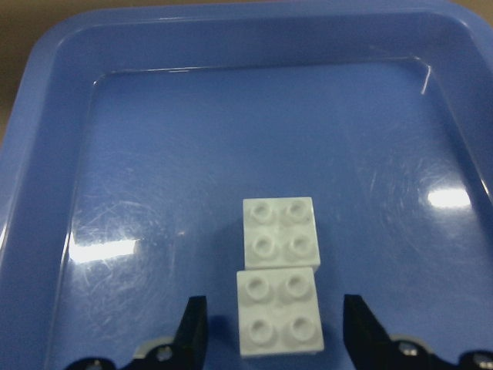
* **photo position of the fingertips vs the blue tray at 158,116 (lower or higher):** lower
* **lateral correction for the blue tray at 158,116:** left
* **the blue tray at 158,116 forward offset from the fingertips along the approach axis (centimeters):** 6.3
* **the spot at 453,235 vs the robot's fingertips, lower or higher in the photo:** higher
